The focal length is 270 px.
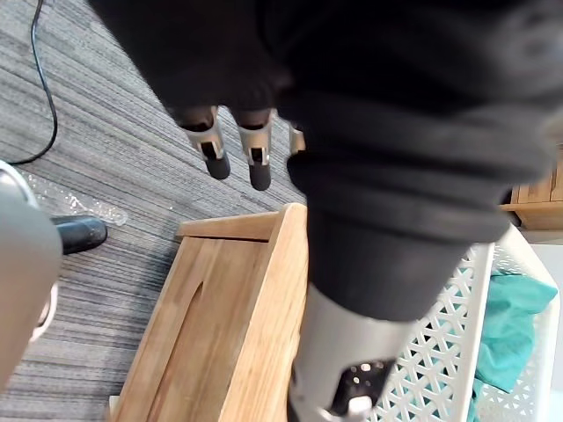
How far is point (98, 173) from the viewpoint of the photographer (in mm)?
540

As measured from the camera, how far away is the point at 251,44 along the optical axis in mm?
65

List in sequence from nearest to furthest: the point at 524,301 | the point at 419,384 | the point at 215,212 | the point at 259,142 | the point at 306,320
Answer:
the point at 306,320, the point at 259,142, the point at 419,384, the point at 524,301, the point at 215,212

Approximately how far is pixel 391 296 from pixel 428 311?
15mm

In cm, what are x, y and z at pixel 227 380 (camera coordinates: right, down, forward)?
(-6.4, 16.6, 27.6)

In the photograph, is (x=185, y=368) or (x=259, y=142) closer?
(x=259, y=142)

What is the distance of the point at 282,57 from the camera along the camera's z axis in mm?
62

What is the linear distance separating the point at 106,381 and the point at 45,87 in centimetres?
58.8

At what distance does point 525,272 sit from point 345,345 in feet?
1.079

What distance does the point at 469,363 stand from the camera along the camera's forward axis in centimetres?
21.0

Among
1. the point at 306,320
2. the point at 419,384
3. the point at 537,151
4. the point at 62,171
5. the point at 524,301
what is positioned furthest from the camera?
the point at 62,171

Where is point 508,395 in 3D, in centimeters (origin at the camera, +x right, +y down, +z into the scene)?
(28.9, 23.1, 34.8)

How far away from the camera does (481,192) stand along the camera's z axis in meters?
0.055

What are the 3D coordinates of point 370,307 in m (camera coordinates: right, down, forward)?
(0.020, 0.021, 0.064)

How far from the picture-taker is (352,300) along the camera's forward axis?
6.4 cm

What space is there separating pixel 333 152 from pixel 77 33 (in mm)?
709

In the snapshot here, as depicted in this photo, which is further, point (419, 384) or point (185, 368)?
point (185, 368)

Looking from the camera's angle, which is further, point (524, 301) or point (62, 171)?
point (62, 171)

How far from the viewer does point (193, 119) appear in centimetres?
11.8

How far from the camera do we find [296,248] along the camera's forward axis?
0.277m

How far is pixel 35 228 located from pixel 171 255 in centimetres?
42.8

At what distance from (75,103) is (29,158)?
13.3 centimetres

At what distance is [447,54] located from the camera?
47 millimetres
